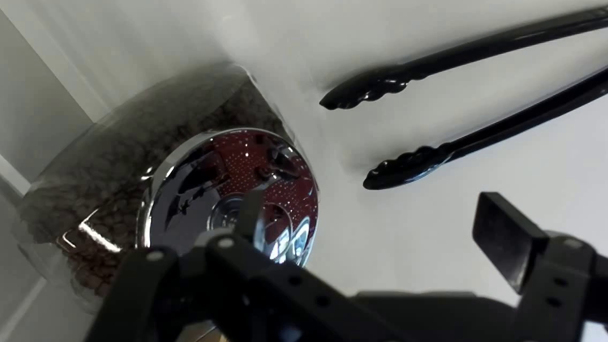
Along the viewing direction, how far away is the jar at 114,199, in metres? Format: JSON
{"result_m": 0.235}
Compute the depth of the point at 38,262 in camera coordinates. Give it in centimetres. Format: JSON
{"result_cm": 24.7}
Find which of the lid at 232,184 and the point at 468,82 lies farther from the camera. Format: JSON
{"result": "point at 468,82"}
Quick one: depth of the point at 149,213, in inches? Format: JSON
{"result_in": 8.5}
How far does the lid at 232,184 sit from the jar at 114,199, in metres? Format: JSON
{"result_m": 0.071}
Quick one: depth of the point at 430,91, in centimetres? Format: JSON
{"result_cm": 35.4}
